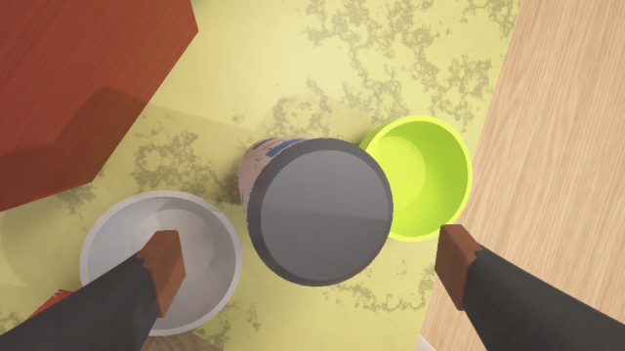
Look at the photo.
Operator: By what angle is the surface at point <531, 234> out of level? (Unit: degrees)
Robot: 0
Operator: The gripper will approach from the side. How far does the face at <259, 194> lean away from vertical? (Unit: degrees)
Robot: 46
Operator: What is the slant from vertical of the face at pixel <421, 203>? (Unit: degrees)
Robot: 31
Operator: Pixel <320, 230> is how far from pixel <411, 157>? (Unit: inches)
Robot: 7
